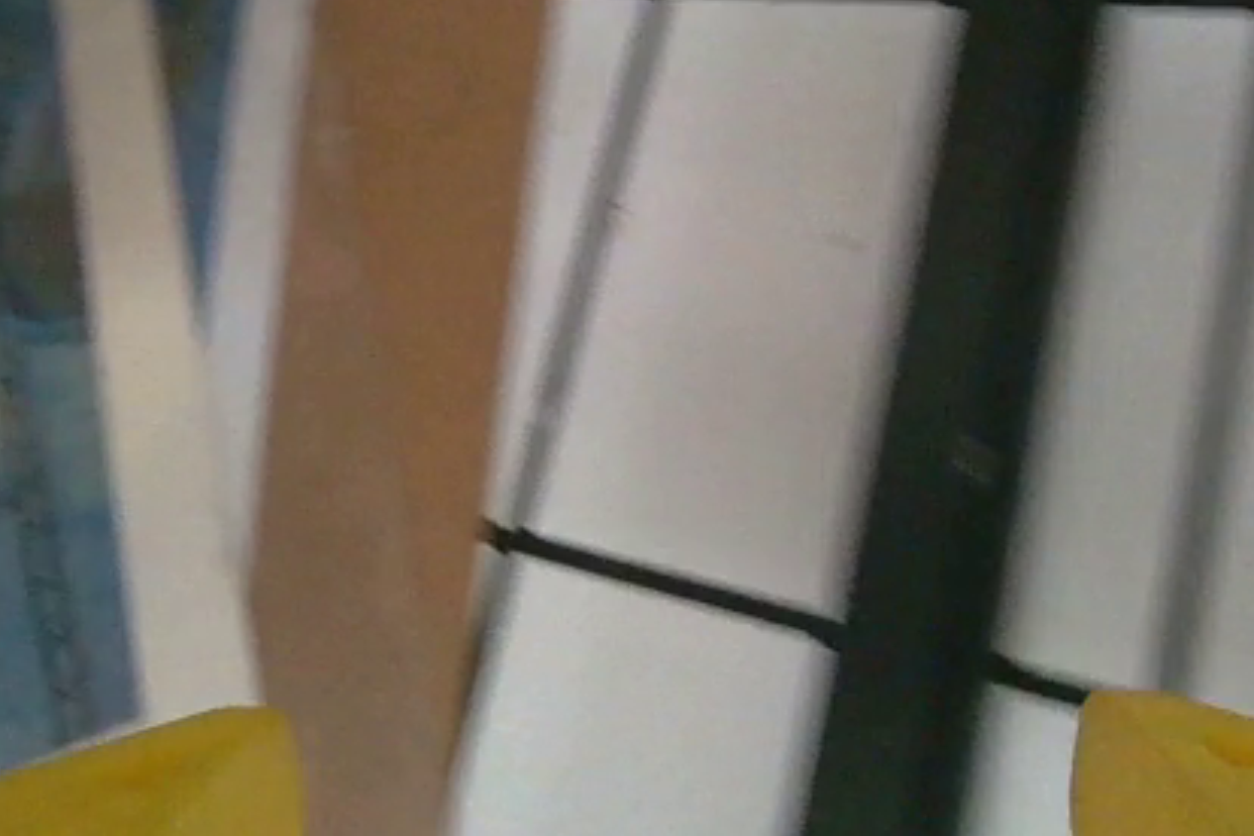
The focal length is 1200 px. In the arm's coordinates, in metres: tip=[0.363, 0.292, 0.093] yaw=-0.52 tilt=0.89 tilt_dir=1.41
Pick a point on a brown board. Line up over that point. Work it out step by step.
Brown board: pixel (416, 280)
Spot straight below the gripper: (897, 759)
Error right in the picture ≈ -0.081 m
Error up in the picture ≈ 0.081 m
Picture right, in the arm's axes = (cos(yaw), sin(yaw)) = (cos(-0.52), sin(-0.52)) = (0.868, -0.497)
Picture up, in the arm's axes = (-sin(yaw), cos(yaw)) = (0.497, 0.868)
Move = error right × picture right + error up × picture up = -0.081 × (0.868, -0.497) + 0.081 × (0.497, 0.868) = (-0.030, 0.111) m
Target = tip + move = (0.363, 0.292) + (-0.030, 0.111) = (0.333, 0.403) m
Length of the move = √((-0.030)² + 0.111²) = 0.115 m
Lined up already (within 0.02 m)? 0.115 ≥ 0.02, so no
